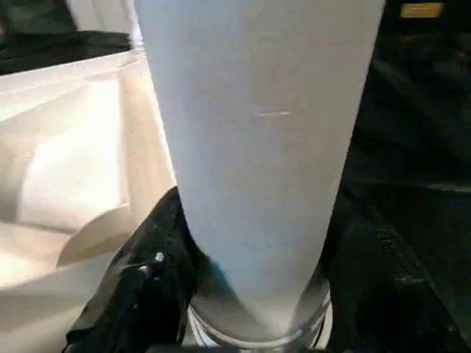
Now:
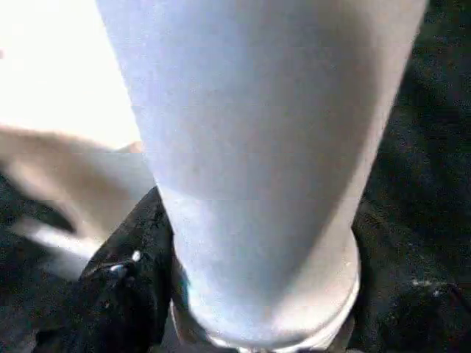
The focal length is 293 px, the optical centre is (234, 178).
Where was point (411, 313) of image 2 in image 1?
on the gripper
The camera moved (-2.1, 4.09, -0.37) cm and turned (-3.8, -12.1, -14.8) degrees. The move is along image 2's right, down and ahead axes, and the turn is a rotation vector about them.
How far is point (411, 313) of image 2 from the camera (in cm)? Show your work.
Same point in image 1: it moves with the camera, so can't triangulate
Depth by eye ≈ 6.0 cm
